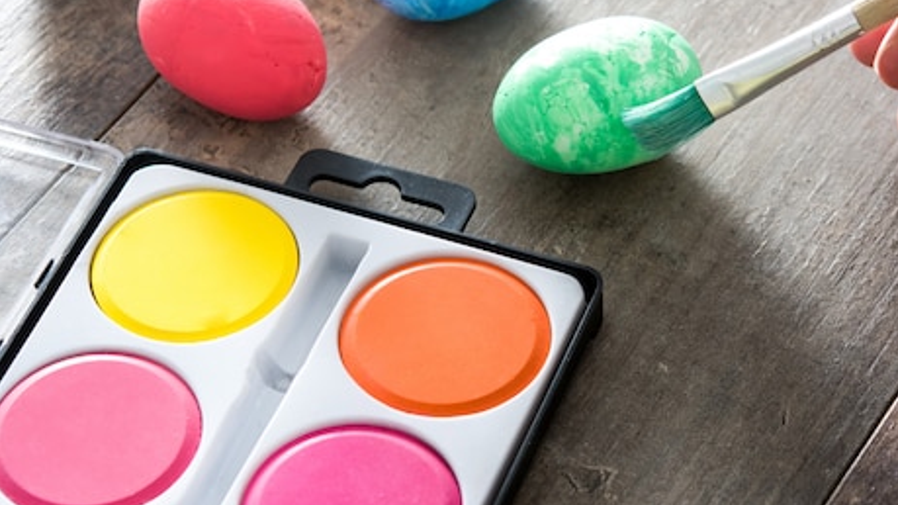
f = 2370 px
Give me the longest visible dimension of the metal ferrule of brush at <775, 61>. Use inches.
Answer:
It comes to about 1.7 inches.
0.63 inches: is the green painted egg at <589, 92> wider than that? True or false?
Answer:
true
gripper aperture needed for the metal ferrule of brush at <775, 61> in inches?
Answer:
Just about 0.4 inches.
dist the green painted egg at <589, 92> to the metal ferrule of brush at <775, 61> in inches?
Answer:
About 1.8 inches.
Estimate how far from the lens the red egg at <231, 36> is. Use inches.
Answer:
23.5 inches or so.
